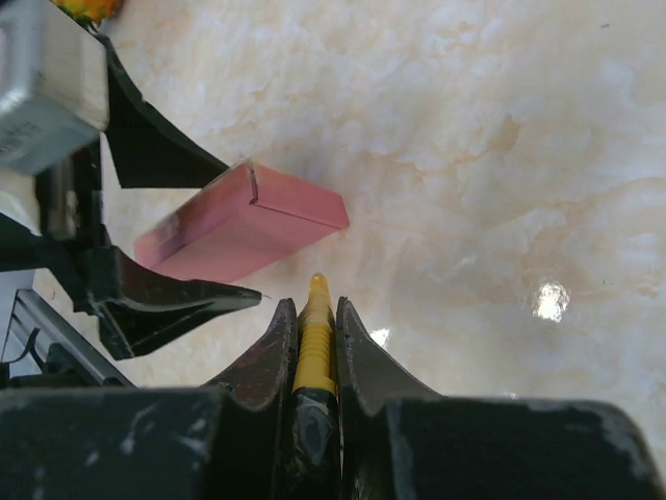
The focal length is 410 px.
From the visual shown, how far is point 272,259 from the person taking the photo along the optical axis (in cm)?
30.5

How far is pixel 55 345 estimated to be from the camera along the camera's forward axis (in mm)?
537

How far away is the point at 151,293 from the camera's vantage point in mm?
180

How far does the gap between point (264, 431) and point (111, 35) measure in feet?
2.21

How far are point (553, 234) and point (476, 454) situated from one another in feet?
0.64

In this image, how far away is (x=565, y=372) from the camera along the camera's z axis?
18.8cm

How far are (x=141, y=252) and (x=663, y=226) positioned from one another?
0.956 ft

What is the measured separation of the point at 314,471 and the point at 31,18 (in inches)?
5.80

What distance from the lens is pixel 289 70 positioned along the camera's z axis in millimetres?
329

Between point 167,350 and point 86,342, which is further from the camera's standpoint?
point 86,342

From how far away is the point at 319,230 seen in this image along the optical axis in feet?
0.89

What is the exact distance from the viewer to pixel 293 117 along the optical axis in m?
0.32

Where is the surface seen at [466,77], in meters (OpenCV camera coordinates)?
(0.077, -0.102, 0.234)

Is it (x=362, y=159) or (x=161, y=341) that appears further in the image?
(x=362, y=159)

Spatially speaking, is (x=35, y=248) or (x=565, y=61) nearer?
(x=35, y=248)

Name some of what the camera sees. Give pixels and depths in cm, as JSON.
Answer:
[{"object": "yellow utility knife", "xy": [314, 323], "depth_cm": 12.1}, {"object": "express box", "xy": [246, 224], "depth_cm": 23.3}]

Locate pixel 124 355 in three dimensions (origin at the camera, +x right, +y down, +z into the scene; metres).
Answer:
(-0.109, 0.054, 0.212)

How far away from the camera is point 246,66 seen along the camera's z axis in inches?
14.37
